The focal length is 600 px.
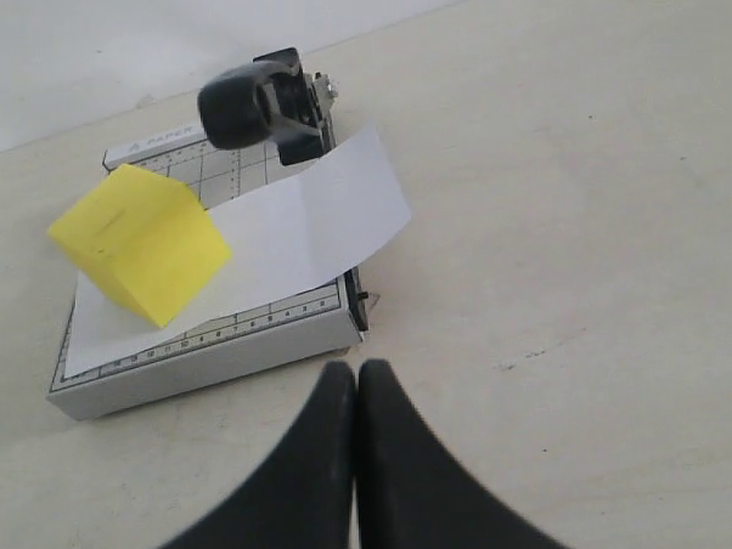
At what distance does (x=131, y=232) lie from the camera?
314 millimetres

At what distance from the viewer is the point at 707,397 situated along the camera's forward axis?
0.921ft

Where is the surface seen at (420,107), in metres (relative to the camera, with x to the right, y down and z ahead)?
(0.044, -0.135, 0.477)

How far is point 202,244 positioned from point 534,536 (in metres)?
0.307

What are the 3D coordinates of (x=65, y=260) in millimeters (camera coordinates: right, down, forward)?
(-238, -11, 476)

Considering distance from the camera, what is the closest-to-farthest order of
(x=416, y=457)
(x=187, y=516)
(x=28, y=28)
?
(x=416, y=457) → (x=187, y=516) → (x=28, y=28)

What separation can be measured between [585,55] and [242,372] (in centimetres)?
34.8

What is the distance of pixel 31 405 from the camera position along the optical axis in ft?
1.278

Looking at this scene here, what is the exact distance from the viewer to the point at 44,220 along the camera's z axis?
0.522m

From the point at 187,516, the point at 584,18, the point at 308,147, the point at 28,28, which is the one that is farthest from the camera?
the point at 28,28

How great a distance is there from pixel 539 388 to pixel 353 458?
0.226 metres

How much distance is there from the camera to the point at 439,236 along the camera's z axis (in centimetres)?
38.4

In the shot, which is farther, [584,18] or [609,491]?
[584,18]

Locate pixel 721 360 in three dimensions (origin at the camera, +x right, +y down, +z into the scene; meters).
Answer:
(0.166, 0.039, 0.289)

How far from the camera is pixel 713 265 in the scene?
1.052 feet

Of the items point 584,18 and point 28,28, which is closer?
point 584,18

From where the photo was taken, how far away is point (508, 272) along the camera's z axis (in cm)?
35.2

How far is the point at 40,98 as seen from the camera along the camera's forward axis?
0.592 meters

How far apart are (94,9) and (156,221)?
32.7cm

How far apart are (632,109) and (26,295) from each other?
46.2 cm

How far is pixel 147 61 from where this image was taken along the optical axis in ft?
1.884

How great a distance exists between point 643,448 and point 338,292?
6.35 inches

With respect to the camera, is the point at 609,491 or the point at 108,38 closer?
the point at 609,491
